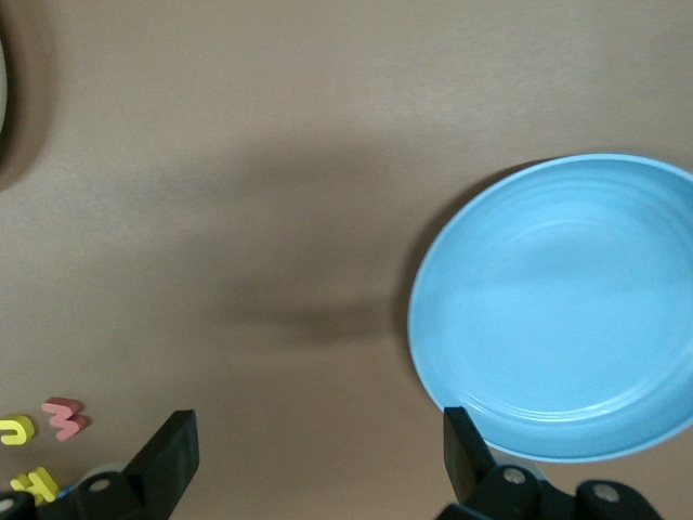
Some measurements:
What's the as-the-crow-flies distance from the surface at (x=391, y=446) to the blue plate @ (x=563, y=314) in m? Number only.
0.156
If you measured straight from the surface at (x=27, y=33) to the surface at (x=293, y=90) with a ruler, what would you get in m? Number only.
0.170
What's the distance to the blue plate @ (x=563, y=314) from the camera position in m? Number only.
0.267
How far is the surface at (x=77, y=299) from where the picture was taken in m? Number only.
0.306
From the camera, how far is the surface at (x=391, y=446) in m? Number only.
0.314
